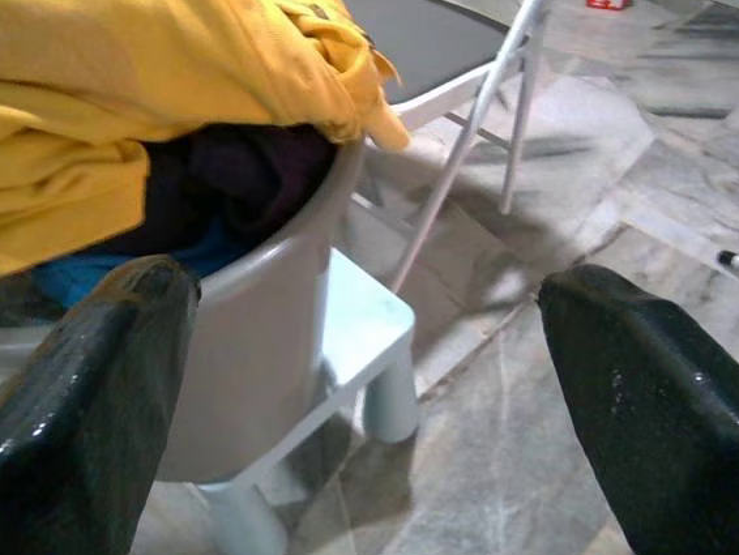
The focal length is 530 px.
The point at column 636, row 141 nearer to the lens than the point at column 246, row 139? (yes/no)
=> No.
distance from camera to the point at column 188, row 205, in centimetres? Number only.
=> 28.0
Which object, the point at column 692, row 483 or the point at column 649, row 261, has more distance to the camera?
=> point at column 649, row 261
Guess how far the point at column 468, row 240 is from the lens. Use centimetres. Number only.
=> 109.3
